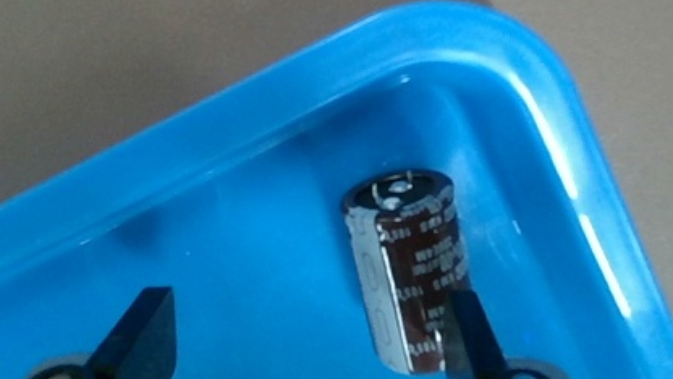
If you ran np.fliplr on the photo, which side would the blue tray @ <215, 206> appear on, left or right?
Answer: right
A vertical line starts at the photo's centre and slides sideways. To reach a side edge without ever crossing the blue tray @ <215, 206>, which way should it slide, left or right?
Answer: right
